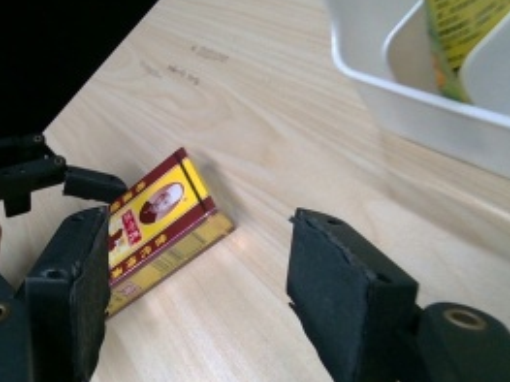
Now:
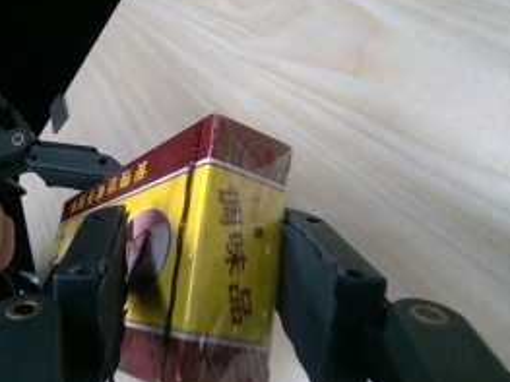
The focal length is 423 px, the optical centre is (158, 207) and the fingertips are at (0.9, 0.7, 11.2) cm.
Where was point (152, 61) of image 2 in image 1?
[107, 138]
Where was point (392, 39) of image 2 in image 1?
[285, 145]
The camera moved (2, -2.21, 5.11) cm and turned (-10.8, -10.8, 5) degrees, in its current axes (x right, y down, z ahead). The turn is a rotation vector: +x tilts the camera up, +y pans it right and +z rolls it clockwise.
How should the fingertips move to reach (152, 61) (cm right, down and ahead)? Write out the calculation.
In image 1: (107, 138)
Lens distortion: small
Without the rotation = (107, 138) rotated by (10.8, 10.8, -5) degrees = (177, 55)
Shift in x = 177 − 152 = 25 px
Pixels from centre = 177 − 158 = 19 px
Depth = (focal length × move right − pixels from centre × move ahead) ÷ shift = (423 × 2 − 19 × 5.11) ÷ 25 = (846 − 97.09) ÷ 25 = 748.91 ÷ 25 = 30.0 cm
Right of the camera = (x − centre x) × depth ÷ focal length = (152 − 158) × 30.0 ÷ 423 = -0.4 cm
Down from the camera = (y − centre y) × depth ÷ focal length = (61 − 207) × 30.0 ÷ 423 = -10.4 cm
Offset = (right, down, depth) − fingertips = (-0.4, -10.4, 30.0) − (0.9, 0.7, 11.2) = (-1.3, -11.1, 18.8) cm
Would closing now pinch that exact spot? no
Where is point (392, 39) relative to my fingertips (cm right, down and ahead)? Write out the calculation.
In image 1: (285, 145)
Lens distortion: small, but the point shifts too little to triangulate reliably
Depth ≈ 16.2 cm
Right of the camera = (x − centre x) × depth ÷ focal length = (392 − 158) × 16.2 ÷ 423 = 9.0 cm
Down from the camera = (y − centre y) × depth ÷ focal length = (39 − 207) × 16.2 ÷ 423 = -6.4 cm
Offset = (right, down, depth) − fingertips = (9.0, -6.4, 16.2) − (0.9, 0.7, 11.2) = (8.1, -7.1, 5.0) cm
Would closing now pinch that exact spot? no
